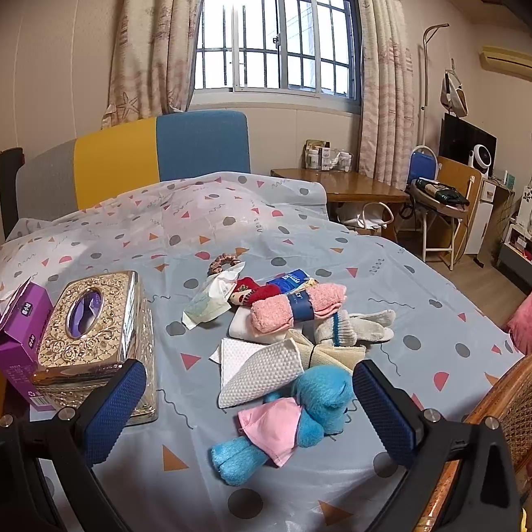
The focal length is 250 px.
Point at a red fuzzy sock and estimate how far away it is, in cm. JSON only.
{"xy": [266, 290], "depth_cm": 35.4}
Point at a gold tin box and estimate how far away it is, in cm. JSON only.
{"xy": [100, 322], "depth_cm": 21.7}
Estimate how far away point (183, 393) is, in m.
0.27
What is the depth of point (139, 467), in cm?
18.7
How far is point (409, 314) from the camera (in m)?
0.36
